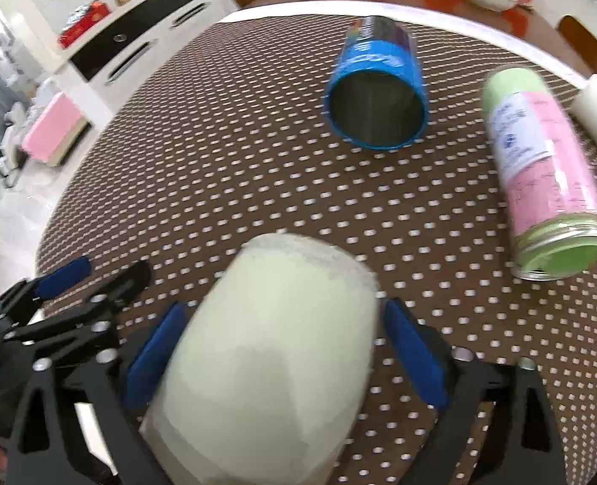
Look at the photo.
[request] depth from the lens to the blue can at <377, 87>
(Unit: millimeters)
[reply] Approx. 127 millimeters
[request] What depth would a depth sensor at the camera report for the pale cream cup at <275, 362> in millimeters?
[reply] Approx. 75 millimeters
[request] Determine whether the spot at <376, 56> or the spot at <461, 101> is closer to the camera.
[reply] The spot at <376, 56>
